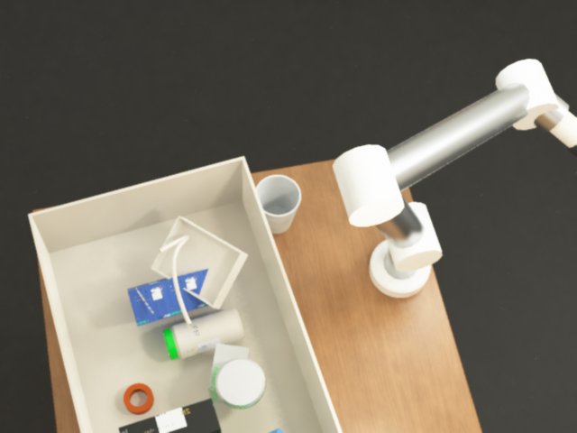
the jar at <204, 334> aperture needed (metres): 0.06
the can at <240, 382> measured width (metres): 0.09
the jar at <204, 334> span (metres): 0.14
